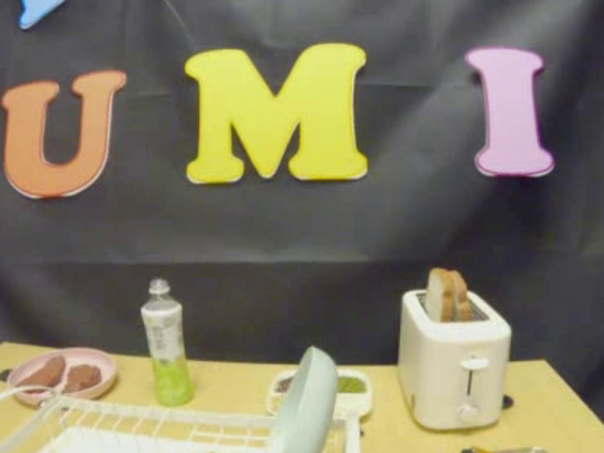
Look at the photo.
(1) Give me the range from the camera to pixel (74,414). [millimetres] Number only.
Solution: 578
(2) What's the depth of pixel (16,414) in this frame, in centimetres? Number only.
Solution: 59.3
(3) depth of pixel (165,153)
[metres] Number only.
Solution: 0.903
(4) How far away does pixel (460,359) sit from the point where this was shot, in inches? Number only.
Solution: 22.0
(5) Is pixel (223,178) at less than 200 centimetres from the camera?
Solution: Yes.
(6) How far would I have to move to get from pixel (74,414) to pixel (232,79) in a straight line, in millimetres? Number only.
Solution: 736
